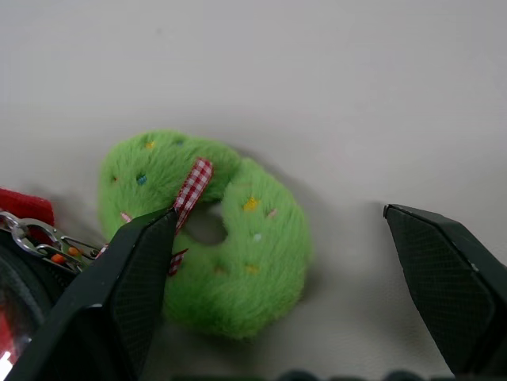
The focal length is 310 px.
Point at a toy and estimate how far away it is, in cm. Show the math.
Location: (237, 253)
Endpoints: (136, 135), (277, 318)
Apparent size = sqrt((277 - 136)**2 + (318 - 135)**2) = 231 px
Physical size ~ 7.5 cm
Depth = focal length * physical size / apparent size = 310 * 7.5 / 231 = 10.1 cm
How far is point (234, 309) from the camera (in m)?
0.08
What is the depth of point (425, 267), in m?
0.08
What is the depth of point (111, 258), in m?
0.07
